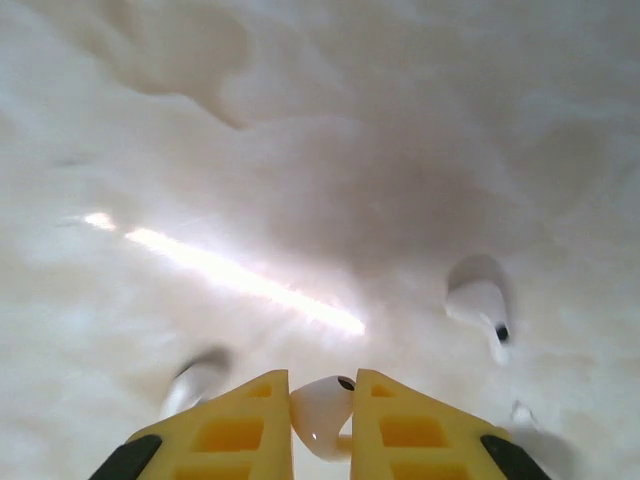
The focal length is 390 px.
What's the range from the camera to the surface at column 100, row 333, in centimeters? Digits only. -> 13.6
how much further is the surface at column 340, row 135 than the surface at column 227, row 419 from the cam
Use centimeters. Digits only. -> 3.5
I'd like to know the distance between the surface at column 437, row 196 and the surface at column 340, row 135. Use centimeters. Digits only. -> 3.2
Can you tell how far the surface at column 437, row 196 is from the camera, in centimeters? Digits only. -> 11.1
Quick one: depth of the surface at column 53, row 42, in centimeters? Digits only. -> 10.1
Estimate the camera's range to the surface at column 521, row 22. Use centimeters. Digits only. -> 9.3
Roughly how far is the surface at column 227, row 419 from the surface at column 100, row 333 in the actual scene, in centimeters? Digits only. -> 8.9
